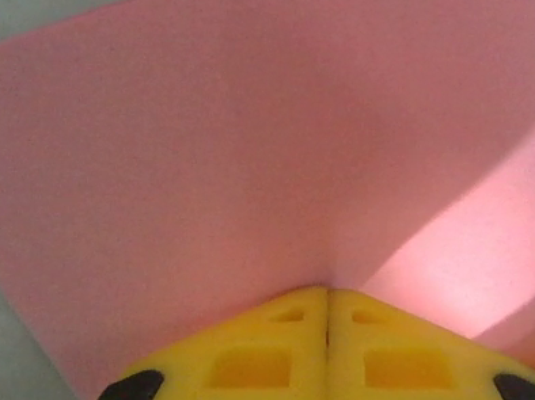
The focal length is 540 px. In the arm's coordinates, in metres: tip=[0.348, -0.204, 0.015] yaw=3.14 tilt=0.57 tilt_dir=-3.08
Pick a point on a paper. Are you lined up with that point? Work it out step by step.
Paper: pixel (355, 107)
Going straight down, the gripper lands at: (326, 315)
Offset right in the picture ≈ 0.004 m
Offset up in the picture ≈ 0.040 m
Picture right, in the arm's axes = (cos(yaw), sin(yaw)) = (cos(3.14), sin(3.14)) = (-1.000, 0.002)
Picture up, in the arm's axes = (-sin(yaw), cos(yaw)) = (-0.002, -1.000)
Move = offset right × picture right + offset up × picture up = 0.004 × (-1.000, 0.002) + 0.040 × (-0.002, -1.000) = (-0.004, -0.040) m
Target = tip + move = (0.348, -0.204) + (-0.004, -0.040) = (0.344, -0.244) m
Length of the move = √((-0.004)² + (-0.040)²) = 0.040 m
Lined up (within 0.02 m)? 0.040 ≥ 0.02, so no
